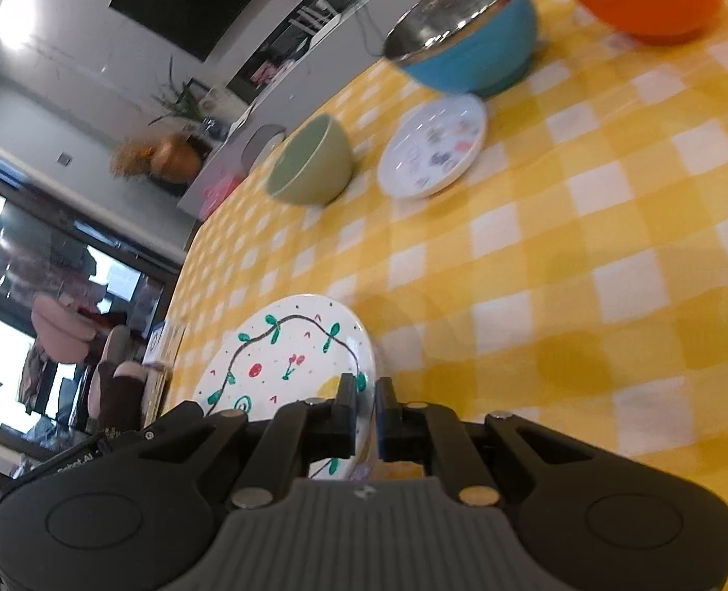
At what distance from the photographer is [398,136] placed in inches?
11.84

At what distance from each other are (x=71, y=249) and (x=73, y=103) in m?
1.130

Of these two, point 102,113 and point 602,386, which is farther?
point 102,113

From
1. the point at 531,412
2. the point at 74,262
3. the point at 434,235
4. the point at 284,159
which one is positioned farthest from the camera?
the point at 74,262

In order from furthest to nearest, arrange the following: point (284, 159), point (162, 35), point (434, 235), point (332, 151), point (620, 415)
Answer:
1. point (162, 35)
2. point (284, 159)
3. point (332, 151)
4. point (434, 235)
5. point (620, 415)

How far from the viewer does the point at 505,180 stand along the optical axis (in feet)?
0.702

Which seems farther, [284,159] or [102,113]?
[102,113]

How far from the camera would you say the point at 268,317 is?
0.215m

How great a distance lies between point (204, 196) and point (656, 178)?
8.602 feet

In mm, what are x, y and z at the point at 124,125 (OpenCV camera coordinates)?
(-1694, -1194, 2152)

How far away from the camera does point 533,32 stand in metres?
0.201

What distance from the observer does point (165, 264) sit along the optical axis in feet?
8.739

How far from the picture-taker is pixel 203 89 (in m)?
1.933

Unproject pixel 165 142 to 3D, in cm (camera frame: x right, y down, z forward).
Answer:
(-131.4, -100.5, 216.8)

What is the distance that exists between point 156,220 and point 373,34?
2.070m

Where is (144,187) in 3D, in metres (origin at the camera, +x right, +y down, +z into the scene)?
(-1.668, -0.817, 2.517)

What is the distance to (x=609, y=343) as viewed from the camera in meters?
0.134

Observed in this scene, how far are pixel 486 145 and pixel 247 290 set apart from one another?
12.14 inches

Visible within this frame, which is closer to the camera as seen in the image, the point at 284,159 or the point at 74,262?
the point at 284,159

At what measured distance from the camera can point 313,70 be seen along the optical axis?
5.139ft

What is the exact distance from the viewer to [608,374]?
5.12 inches

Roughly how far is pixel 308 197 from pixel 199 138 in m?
2.363

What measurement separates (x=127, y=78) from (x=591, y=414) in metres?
2.692
